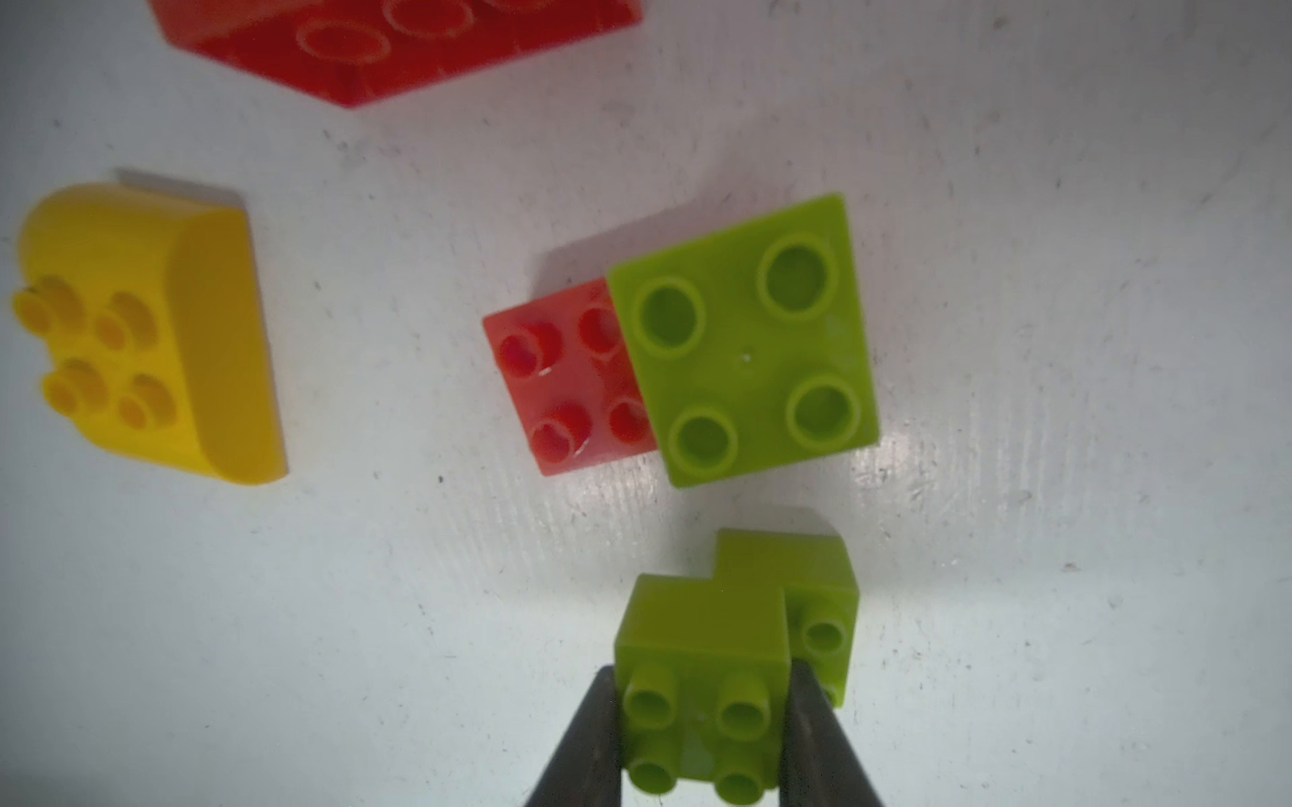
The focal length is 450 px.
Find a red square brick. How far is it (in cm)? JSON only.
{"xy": [559, 377], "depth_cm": 8.5}
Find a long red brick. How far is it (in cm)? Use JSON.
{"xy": [391, 42], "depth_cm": 7.8}
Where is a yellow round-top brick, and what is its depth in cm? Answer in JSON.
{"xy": [140, 328], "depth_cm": 9.0}
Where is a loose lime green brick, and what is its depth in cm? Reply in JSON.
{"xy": [747, 341], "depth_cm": 6.3}
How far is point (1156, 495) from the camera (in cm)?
9.7
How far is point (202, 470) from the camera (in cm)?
10.2
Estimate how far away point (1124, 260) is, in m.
0.083
